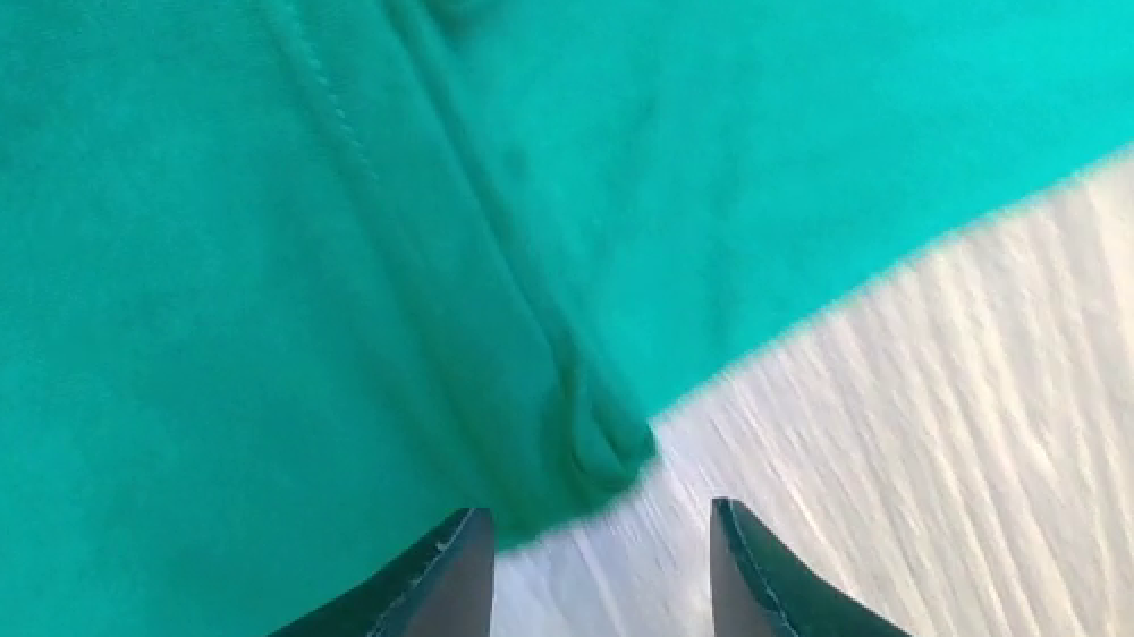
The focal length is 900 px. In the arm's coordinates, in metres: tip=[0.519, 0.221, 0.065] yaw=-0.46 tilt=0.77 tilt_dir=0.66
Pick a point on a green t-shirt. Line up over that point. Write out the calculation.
Green t-shirt: pixel (341, 184)
Going straight down, the gripper lands at: (552, 482)
Error right in the image ≈ -0.034 m
Error up in the image ≈ 0.056 m
Image right, in the arm's axes = (cos(yaw), sin(yaw)) = (cos(-0.46), sin(-0.46)) = (0.896, -0.444)
Image up, in the arm's axes = (-sin(yaw), cos(yaw)) = (0.444, 0.896)
Move = error right × image right + error up × image up = -0.034 × (0.896, -0.444) + 0.056 × (0.444, 0.896) = (-0.006, 0.065) m
Goal = tip + move = (0.519, 0.221) + (-0.006, 0.065) = (0.513, 0.286) m
Length of the move = √((-0.006)² + 0.065²) = 0.065 m
Lined up to begin with (within 0.02 m)? 0.065 ≥ 0.02, so no
